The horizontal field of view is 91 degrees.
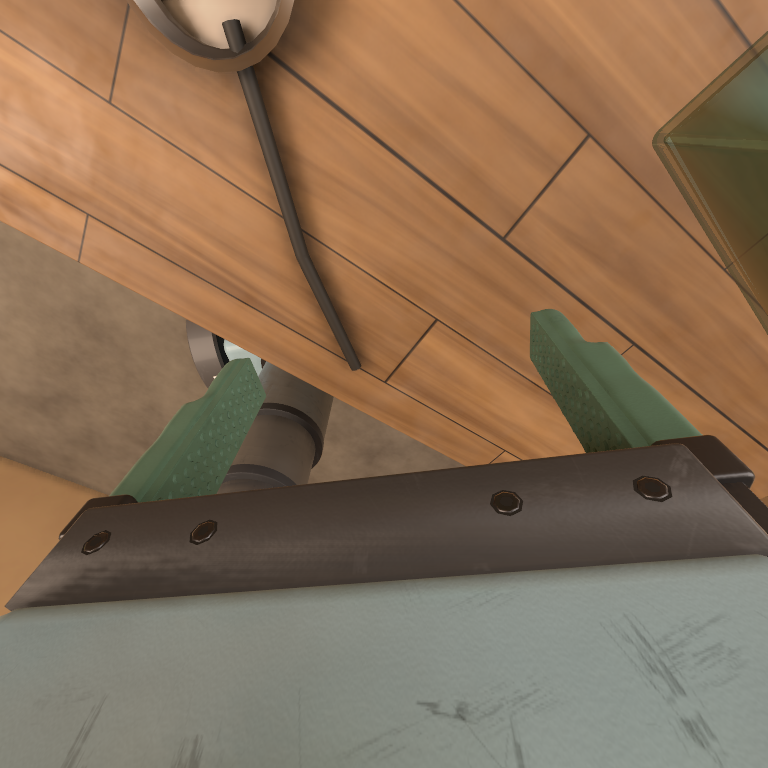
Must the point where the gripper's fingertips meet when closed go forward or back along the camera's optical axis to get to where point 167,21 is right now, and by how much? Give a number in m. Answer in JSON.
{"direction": "forward", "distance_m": 0.085}

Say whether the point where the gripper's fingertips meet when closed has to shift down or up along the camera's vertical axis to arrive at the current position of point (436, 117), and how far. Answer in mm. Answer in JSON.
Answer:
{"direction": "up", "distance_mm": 183}

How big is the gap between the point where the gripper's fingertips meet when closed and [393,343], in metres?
0.23

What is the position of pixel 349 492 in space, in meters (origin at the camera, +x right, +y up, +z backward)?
(-0.006, -0.019, -0.065)

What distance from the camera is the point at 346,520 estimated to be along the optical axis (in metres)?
0.06

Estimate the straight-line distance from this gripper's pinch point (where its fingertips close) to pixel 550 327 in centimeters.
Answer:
6.1

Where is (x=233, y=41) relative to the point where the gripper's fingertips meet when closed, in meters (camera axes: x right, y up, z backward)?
(-0.098, 0.209, -0.090)

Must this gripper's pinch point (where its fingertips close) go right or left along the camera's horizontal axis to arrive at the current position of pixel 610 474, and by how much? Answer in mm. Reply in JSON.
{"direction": "right", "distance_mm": 34}

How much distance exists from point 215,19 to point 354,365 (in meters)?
0.27

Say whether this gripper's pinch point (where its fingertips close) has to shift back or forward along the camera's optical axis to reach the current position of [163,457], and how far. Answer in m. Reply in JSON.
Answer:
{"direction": "back", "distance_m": 0.047}

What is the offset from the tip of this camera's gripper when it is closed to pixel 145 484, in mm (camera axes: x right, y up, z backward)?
(-63, -37, 55)

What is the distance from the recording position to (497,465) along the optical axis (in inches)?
2.53

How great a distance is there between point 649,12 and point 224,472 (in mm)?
365

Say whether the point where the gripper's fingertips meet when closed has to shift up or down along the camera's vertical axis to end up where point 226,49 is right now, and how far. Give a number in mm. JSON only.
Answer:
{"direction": "up", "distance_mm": 208}

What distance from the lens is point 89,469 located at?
1.64 meters

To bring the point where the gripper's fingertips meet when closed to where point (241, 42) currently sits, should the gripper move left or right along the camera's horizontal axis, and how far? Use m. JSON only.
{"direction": "left", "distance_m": 0.094}

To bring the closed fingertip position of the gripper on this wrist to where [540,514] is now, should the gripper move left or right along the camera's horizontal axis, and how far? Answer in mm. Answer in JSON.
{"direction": "right", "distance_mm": 21}

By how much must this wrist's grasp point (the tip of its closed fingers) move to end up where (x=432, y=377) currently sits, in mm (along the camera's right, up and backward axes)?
(50, -4, -251)

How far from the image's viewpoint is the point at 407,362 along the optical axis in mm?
394

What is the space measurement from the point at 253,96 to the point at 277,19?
4.6cm
